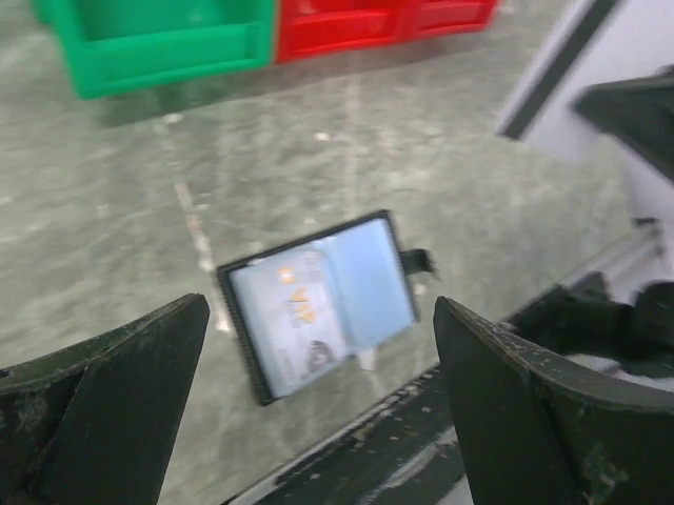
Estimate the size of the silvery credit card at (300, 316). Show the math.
True size ≈ 9.1 cm
Opposite edges: (280, 255), (319, 372)
Apparent size = √((319 − 280)² + (372 − 255)²) = 123 px
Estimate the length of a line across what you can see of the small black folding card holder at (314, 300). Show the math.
True size ≈ 9.8 cm
Opposite edges: (310, 235), (352, 354)
Apparent size = √((352 − 310)² + (354 − 235)²) = 126 px
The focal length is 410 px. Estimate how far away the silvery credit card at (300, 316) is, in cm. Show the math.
Distance from the camera = focal length × true size / apparent size = 410 × 9.1 / 123 = 30.3 cm
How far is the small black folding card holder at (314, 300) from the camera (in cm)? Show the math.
Distance from the camera = focal length × true size / apparent size = 410 × 9.8 / 126 = 31.9 cm
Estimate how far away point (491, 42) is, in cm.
44.1
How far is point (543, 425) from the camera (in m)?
0.077
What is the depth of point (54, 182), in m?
0.234
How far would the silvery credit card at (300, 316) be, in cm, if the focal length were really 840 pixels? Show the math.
Distance from the camera = focal length × true size / apparent size = 840 × 9.1 / 123 = 62.1 cm
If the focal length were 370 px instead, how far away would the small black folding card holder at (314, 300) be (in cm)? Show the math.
Distance from the camera = focal length × true size / apparent size = 370 × 9.8 / 126 = 28.8 cm
